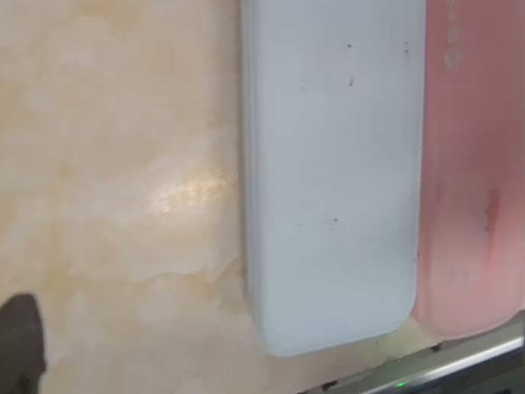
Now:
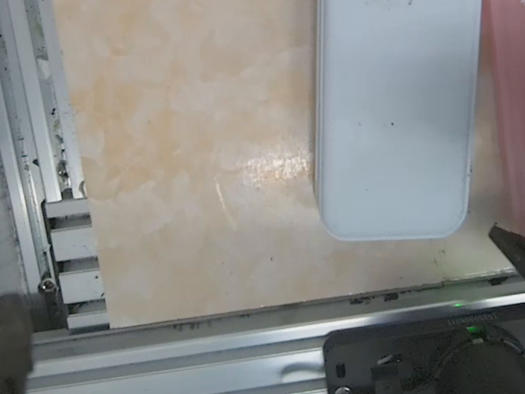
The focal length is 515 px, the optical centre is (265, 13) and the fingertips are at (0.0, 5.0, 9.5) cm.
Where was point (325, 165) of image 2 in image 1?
[261, 273]
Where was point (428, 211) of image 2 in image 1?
[373, 311]
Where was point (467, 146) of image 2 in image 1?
[412, 233]
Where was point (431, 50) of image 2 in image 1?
[375, 133]
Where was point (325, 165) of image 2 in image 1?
[261, 273]
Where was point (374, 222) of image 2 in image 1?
[316, 330]
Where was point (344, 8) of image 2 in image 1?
[276, 92]
